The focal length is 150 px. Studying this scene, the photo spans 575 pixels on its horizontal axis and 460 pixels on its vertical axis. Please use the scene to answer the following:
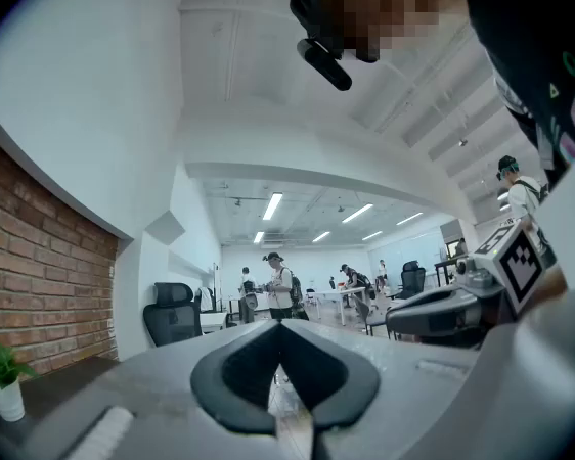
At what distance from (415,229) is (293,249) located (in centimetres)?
426.4

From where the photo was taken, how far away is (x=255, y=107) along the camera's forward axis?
5.256 ft

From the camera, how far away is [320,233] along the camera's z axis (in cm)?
527.8

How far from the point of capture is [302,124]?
69.02 inches

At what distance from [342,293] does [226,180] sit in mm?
3400

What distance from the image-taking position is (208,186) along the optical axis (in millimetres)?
2829

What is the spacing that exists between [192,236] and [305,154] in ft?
6.05

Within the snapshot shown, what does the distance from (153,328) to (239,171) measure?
138.4 centimetres

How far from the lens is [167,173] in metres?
0.90

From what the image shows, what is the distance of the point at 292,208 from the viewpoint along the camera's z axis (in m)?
4.05

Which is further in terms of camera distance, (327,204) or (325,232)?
(325,232)

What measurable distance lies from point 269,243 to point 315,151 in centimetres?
399.1

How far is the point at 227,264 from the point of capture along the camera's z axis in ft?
15.35

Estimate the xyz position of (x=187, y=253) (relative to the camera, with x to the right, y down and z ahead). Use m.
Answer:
(-1.265, 0.281, 1.710)

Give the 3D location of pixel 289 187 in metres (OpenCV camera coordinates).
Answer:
(0.039, -0.928, 3.312)

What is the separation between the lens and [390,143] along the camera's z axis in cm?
251.3

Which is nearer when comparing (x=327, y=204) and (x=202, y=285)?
(x=202, y=285)

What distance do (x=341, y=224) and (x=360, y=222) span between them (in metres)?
0.65

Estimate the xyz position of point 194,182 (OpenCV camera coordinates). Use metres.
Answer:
(-1.466, -0.785, 2.175)

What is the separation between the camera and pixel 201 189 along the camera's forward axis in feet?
8.55

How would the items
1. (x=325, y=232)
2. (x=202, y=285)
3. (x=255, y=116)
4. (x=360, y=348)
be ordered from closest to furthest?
(x=360, y=348) → (x=255, y=116) → (x=202, y=285) → (x=325, y=232)

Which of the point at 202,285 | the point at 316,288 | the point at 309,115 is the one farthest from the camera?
the point at 316,288

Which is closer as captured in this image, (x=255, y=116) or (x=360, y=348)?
(x=360, y=348)
